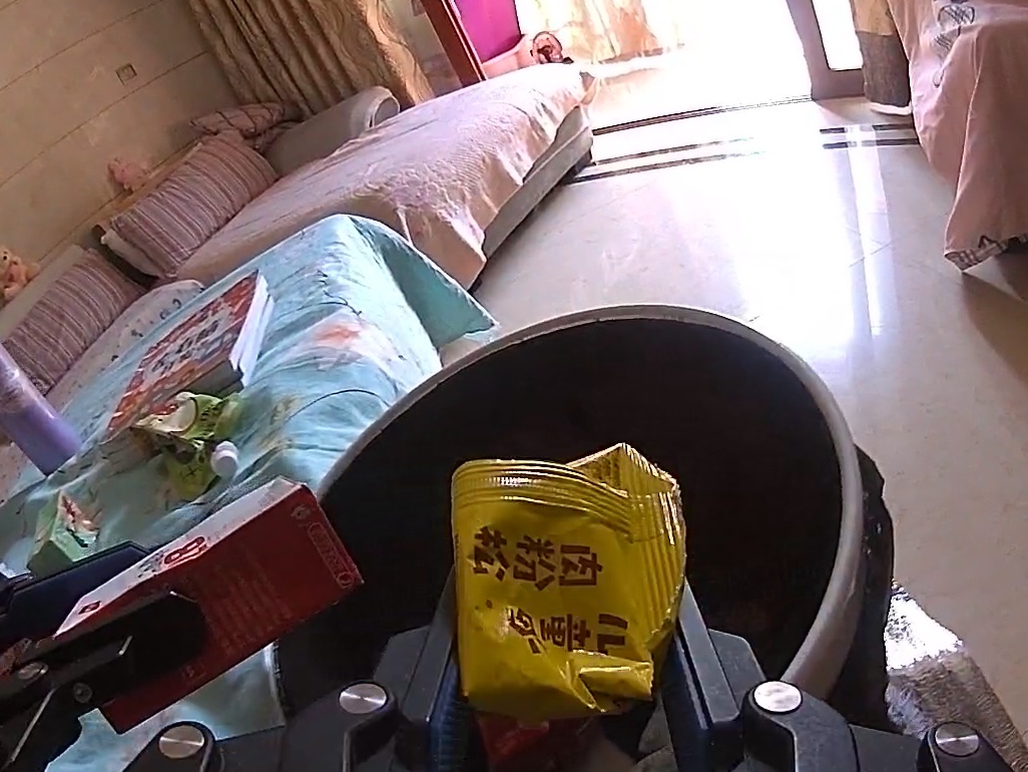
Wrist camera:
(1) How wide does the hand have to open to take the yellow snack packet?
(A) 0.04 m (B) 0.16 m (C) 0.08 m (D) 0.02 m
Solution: (A) 0.04 m
